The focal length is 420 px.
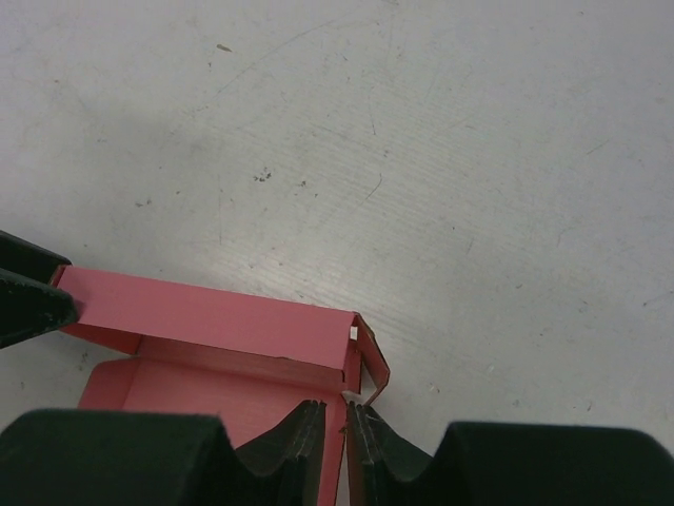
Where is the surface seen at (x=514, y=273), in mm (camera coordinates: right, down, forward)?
(103, 13, 236)

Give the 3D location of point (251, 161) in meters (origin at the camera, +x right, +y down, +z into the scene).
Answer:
(-0.054, -0.058, 0.268)

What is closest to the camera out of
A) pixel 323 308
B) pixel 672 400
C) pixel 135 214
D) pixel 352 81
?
pixel 323 308

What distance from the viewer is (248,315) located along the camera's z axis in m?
0.157

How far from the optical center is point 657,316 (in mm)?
224

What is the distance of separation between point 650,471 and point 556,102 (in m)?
0.280

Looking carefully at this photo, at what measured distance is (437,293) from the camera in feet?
0.771

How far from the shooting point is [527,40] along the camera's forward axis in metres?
0.283

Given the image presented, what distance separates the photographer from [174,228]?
25.7 centimetres

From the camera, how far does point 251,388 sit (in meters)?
0.231

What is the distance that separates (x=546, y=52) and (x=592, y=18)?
44mm

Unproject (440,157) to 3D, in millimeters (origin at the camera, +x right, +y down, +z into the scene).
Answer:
(67, -59, 260)

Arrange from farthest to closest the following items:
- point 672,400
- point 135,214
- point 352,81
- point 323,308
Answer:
point 352,81 → point 135,214 → point 672,400 → point 323,308

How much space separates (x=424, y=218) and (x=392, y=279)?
0.140ft

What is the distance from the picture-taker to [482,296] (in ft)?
0.765

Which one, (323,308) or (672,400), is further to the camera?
(672,400)

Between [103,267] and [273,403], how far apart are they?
13.2 cm

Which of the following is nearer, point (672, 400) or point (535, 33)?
point (672, 400)

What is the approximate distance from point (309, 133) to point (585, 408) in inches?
8.81

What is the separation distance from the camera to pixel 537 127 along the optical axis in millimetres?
263

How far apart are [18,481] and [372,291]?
8.19 inches

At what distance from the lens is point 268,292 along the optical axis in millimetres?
241

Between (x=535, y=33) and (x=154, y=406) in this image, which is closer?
(x=154, y=406)
